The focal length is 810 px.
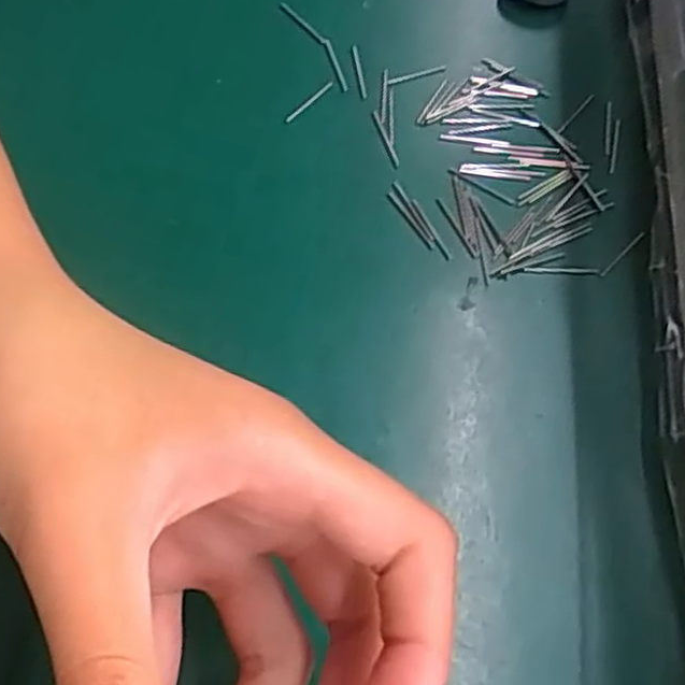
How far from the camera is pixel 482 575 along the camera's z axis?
0.744 feet

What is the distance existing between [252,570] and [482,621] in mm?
69

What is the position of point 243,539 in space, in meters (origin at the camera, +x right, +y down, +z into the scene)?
(-0.022, 0.043, 0.181)

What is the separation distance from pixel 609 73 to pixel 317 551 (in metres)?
0.214

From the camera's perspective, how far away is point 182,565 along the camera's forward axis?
185 mm

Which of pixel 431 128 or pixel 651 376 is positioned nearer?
pixel 651 376

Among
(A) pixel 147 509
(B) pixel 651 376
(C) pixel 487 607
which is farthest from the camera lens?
(B) pixel 651 376

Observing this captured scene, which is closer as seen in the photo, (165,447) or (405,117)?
(165,447)

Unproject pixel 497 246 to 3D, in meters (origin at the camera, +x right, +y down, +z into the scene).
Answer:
(0.050, -0.032, 0.268)

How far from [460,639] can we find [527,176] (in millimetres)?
149

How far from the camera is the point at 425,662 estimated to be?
158mm

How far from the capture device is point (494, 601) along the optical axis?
224 millimetres

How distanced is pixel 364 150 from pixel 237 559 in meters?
0.149

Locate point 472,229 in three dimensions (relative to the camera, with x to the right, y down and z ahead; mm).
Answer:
(42, -37, 269)

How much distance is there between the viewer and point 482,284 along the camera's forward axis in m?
0.262

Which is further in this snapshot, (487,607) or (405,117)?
(405,117)

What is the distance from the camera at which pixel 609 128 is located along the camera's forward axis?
0.295 meters

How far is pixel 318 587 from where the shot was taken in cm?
18.1

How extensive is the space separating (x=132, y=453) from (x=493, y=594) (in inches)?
4.55

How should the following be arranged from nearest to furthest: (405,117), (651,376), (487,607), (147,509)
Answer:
(147,509)
(487,607)
(651,376)
(405,117)

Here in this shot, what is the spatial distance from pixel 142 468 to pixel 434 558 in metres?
0.059

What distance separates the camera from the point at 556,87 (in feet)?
0.981

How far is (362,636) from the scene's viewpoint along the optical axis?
0.585ft
